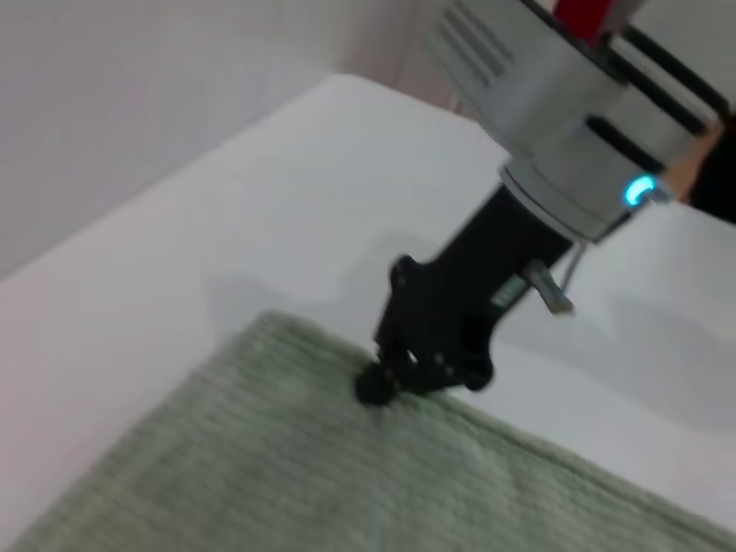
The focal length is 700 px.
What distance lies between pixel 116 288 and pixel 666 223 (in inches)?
19.82

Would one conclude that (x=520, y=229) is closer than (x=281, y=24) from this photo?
Yes

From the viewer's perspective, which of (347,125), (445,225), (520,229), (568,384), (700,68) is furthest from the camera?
(347,125)

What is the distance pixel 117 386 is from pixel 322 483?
0.120 metres

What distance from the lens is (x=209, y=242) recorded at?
1.590 ft

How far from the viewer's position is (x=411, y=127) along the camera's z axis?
710 millimetres

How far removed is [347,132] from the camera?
26.27 inches

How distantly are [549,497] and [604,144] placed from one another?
195mm

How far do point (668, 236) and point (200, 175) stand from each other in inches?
16.63

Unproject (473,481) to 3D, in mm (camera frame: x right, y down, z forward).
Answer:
(59, 105, 365)

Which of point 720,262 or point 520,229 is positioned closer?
point 520,229

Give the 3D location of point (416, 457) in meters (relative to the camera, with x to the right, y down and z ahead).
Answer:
(0.030, 0.094, 0.369)

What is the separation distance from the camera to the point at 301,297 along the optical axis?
0.459 m

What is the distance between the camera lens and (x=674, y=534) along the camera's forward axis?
36.6 cm

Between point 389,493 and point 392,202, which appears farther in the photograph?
point 392,202

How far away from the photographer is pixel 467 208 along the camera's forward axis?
23.85 inches

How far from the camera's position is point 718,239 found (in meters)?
0.670

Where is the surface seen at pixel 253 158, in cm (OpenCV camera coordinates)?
(-9.0, -10.2, 59.0)

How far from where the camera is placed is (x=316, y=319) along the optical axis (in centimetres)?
44.7

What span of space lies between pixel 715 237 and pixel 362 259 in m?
0.372

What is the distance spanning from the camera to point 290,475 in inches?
13.46

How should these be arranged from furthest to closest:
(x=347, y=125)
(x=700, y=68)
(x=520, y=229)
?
(x=347, y=125), (x=520, y=229), (x=700, y=68)

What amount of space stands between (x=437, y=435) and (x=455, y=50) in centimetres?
20.4
